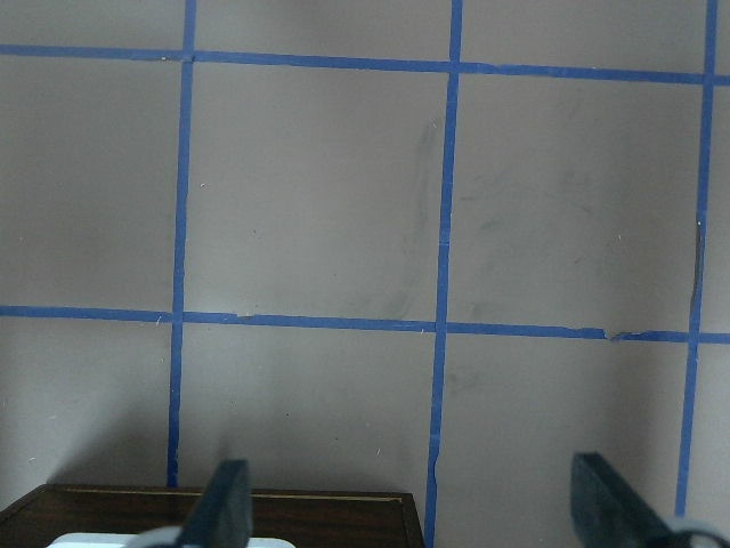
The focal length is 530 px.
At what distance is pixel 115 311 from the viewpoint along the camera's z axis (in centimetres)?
48.9

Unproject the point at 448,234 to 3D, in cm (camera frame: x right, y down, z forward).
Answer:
(7.6, -3.8, 49.0)

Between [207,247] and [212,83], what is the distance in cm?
14.9

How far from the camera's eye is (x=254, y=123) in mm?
484

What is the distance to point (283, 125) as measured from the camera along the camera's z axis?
48.5 cm

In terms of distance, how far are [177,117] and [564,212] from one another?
366 millimetres

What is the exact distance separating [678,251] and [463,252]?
20.1cm

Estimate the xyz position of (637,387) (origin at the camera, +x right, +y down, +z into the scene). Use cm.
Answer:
(25.4, 10.5, 49.7)

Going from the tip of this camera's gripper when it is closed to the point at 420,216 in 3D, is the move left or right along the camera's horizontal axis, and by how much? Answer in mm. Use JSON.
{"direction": "right", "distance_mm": 37}

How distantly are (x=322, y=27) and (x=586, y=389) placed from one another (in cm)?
41.4

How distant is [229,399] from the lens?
492 mm

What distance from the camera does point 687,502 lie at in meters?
0.501

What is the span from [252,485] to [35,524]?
0.174m

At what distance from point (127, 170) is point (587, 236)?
0.429 metres

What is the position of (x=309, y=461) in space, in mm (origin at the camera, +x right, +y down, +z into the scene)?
(-53, 174, 495)

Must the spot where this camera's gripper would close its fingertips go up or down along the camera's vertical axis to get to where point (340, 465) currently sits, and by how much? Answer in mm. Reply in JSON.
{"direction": "down", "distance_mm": 119}

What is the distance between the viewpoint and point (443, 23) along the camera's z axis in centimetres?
48.3

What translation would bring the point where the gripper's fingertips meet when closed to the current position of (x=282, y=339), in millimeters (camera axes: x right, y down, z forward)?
(-90, 1, 331)

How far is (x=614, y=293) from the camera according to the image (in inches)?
19.41

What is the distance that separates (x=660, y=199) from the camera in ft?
1.609

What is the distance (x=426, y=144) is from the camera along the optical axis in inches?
19.16

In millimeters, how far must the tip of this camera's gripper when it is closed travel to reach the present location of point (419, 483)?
365
